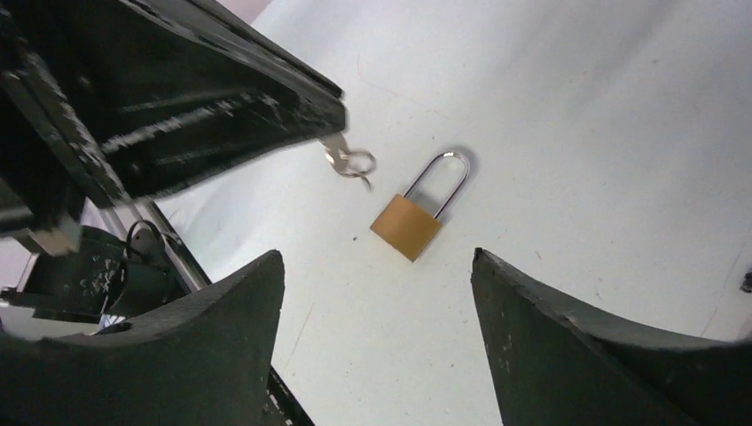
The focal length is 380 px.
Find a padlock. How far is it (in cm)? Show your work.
Pixel: (405, 225)
Opposite edges: (391, 245), (463, 155)
Size in the image = √((463 - 391)² + (245 - 155)²) = 115 px
Physical size ≈ 11.6 cm
Distance from the camera = focal length × physical size / size in the image = 380 × 11.6 / 115 = 38.3 cm
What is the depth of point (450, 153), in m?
0.390
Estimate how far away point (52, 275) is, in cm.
33.2
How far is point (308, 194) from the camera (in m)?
0.437
